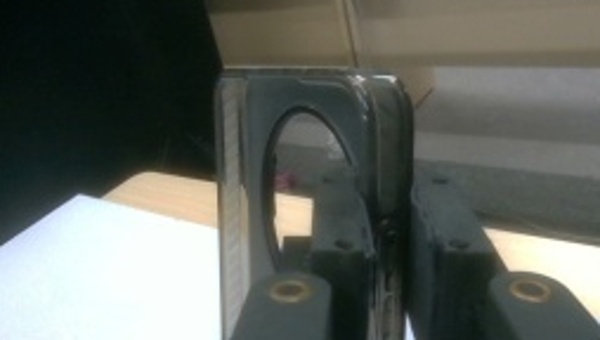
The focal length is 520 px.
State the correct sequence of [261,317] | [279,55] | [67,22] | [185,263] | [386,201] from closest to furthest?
1. [261,317]
2. [386,201]
3. [185,263]
4. [67,22]
5. [279,55]

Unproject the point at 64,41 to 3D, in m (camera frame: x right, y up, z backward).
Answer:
(-0.642, 0.354, -1.452)

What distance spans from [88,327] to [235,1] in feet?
5.635

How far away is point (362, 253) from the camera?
3.01 inches

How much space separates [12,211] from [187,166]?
0.554 metres

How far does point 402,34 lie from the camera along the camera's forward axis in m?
1.700

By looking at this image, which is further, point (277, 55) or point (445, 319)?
point (277, 55)

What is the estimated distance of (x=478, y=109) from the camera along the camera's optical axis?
2059 mm

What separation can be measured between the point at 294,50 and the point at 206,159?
0.575m

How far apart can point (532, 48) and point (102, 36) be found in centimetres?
128.3

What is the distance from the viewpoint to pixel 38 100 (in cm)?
136.8

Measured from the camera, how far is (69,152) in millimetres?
1449

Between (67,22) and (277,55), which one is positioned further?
(277,55)

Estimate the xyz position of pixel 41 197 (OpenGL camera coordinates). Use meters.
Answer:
(-0.663, -0.070, -1.364)

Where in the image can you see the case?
(305, 197)

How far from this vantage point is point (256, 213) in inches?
5.24

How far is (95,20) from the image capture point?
1541 millimetres

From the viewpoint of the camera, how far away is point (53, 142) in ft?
4.589
